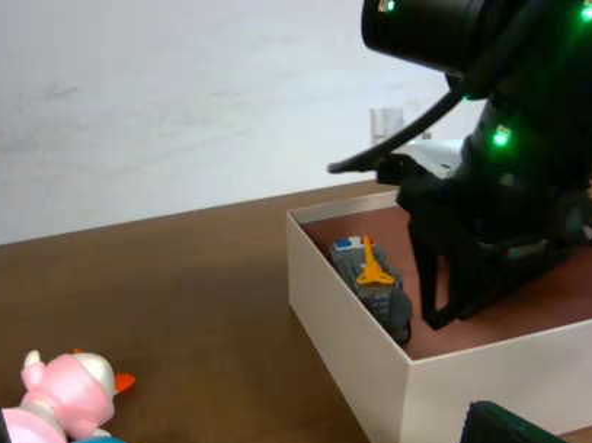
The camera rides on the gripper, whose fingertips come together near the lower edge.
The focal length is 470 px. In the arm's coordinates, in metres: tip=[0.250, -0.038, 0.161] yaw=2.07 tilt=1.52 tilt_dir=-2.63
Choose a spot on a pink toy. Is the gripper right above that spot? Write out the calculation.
Pink toy: pixel (67, 404)
Spot straight below the gripper: below the picture
Error right in the picture ≈ -0.122 m
Error up in the picture ≈ 0.148 m
Picture right, in the arm's axes = (cos(yaw), sin(yaw)) = (cos(2.07), sin(2.07)) = (-0.479, 0.878)
Picture up, in the arm's axes = (-sin(yaw), cos(yaw)) = (-0.878, -0.479)
Move = error right * picture right + error up * picture up = -0.122 * (-0.479, 0.878) + 0.148 * (-0.878, -0.479) = (-0.072, -0.178) m
Target = tip + move = (0.250, -0.038) + (-0.072, -0.178) = (0.178, -0.216) m
Length of the move = sqrt((-0.072)^2 + (-0.178)^2) = 0.192 m
Lined up (within 0.02 m)? 0.192 >= 0.02, so no
